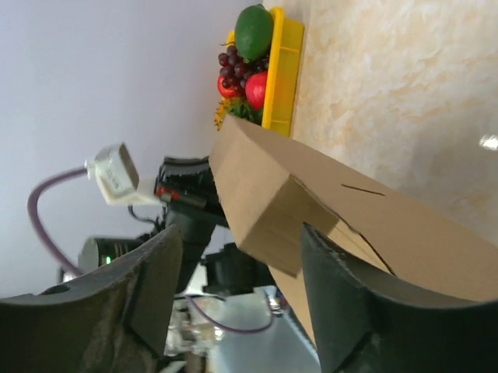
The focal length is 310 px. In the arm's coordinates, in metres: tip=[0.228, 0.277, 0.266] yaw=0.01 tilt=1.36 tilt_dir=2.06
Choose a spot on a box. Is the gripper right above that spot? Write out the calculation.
Box: pixel (277, 184)
Going straight down, the gripper lands at: (280, 231)
Gap right in the image ≈ 0.008 m
Gap up in the image ≈ 0.023 m
Image right, in the arm's axes = (cos(yaw), sin(yaw)) = (cos(0.01), sin(0.01)) = (1.000, 0.010)
Image up, in the arm's axes = (-sin(yaw), cos(yaw)) = (-0.010, 1.000)
Move = gap right · image right + gap up · image up = 0.008 · (1.000, 0.010) + 0.023 · (-0.010, 1.000) = (0.008, 0.023) m
Goal = tip + move = (0.228, 0.277) + (0.008, 0.023) = (0.236, 0.300) m
Length of the move = √(0.008² + 0.023²) = 0.024 m
Lined up (within 0.02 m)? 0.024 ≥ 0.02, so no
